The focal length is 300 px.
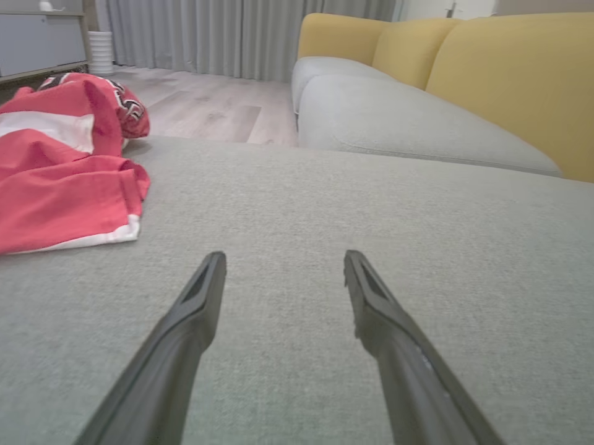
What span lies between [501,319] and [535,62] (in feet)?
3.347

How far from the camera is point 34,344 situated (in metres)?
0.150

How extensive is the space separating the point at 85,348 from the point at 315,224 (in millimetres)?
181

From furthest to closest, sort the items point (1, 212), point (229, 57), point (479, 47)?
point (229, 57) → point (479, 47) → point (1, 212)

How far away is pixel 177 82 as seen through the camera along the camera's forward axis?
282.1cm

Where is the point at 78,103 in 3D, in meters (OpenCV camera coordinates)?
(-0.216, -0.119, 0.291)

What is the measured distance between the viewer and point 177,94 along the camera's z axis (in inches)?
95.00

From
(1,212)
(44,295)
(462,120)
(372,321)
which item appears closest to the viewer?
(372,321)

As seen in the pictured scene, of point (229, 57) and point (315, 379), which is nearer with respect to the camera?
point (315, 379)

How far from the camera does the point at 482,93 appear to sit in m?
1.101

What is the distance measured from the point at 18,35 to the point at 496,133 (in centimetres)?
251.5

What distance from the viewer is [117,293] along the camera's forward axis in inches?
7.13

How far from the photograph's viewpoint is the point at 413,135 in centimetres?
68.5

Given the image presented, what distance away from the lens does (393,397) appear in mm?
69

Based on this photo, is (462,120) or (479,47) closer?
(462,120)

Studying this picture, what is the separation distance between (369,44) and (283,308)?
2861 millimetres

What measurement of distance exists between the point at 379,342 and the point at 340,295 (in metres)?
0.122

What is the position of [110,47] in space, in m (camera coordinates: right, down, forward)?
(-1.710, -1.617, 2.717)

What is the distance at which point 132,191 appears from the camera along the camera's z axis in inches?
9.94

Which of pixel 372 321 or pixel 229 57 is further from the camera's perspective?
pixel 229 57

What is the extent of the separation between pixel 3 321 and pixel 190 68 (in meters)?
3.897

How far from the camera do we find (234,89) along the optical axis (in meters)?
2.823

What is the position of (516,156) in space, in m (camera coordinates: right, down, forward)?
(0.485, -0.147, 0.683)
